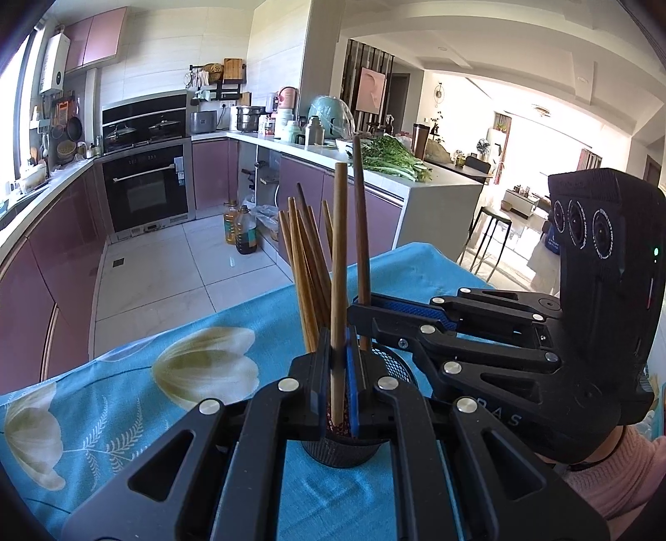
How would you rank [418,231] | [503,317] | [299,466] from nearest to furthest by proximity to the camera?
[503,317] < [299,466] < [418,231]

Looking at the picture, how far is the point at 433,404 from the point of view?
73mm

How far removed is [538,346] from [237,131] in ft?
7.759

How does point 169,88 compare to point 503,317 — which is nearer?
point 503,317

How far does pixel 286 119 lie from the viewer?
154.6 centimetres

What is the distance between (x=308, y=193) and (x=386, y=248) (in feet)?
1.684

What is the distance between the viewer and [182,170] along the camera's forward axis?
1825 millimetres

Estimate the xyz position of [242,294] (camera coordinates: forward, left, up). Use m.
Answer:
(1.449, 0.551, -0.149)

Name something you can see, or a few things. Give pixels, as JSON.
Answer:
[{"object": "darker chopstick", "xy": [359, 217]}, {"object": "black mesh holder", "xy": [391, 366]}, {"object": "pink sleeve", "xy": [615, 470]}, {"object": "blue flowered tablecloth", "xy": [124, 399]}]

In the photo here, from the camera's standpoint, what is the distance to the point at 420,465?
4.5cm

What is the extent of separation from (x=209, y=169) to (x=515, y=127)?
6.038m

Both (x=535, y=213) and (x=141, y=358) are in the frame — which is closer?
(x=141, y=358)

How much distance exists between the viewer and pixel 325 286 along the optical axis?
0.596 feet

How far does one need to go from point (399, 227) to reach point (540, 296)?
2.162 feet

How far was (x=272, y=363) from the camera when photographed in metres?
0.275

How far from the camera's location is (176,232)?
1.944 m

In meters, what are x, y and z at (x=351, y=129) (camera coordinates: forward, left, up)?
(1.590, -0.112, 0.968)

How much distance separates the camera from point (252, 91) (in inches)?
80.76
